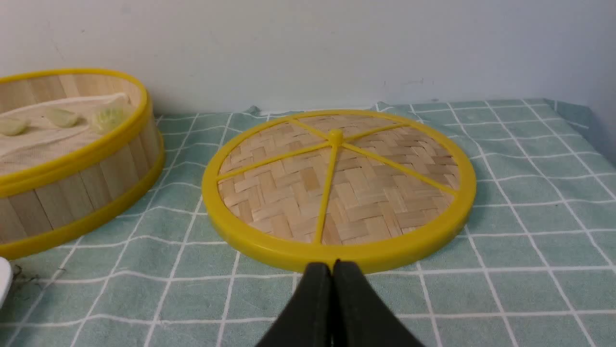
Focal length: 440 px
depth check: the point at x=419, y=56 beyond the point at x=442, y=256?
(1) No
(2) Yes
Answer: 2
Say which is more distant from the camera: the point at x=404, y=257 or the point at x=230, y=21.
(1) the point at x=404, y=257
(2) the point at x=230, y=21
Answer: 2
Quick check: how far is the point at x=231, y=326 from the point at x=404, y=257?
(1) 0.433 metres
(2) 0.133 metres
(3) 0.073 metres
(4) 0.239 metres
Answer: 2
